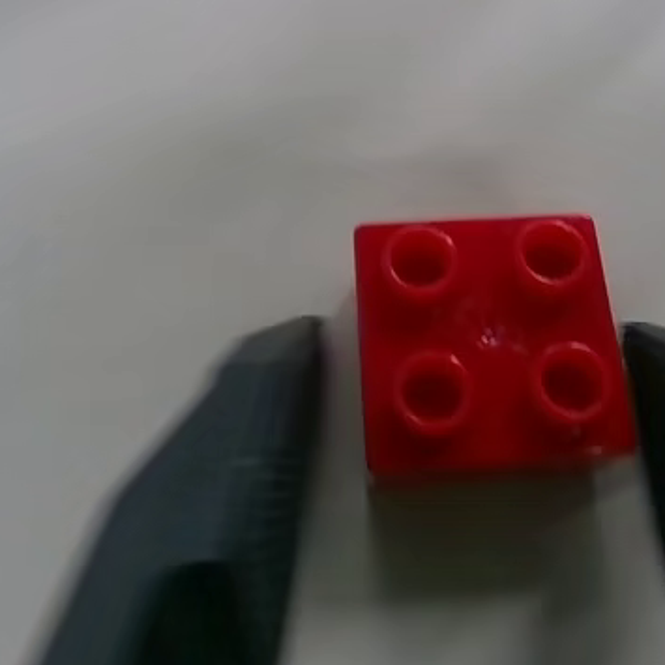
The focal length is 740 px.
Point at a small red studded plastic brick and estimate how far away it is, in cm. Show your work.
Position in the image: (491, 341)
Edges: (361, 353), (617, 337)
Apparent size = sqrt((617 - 361)^2 + (353 - 337)^2) = 256 px
Actual size ≈ 3.2 cm
Depth = focal length * actual size / apparent size = 740 * 3.2 / 256 = 9.2 cm
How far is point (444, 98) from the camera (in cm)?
13.1
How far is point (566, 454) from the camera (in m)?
0.089
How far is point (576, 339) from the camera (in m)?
0.092
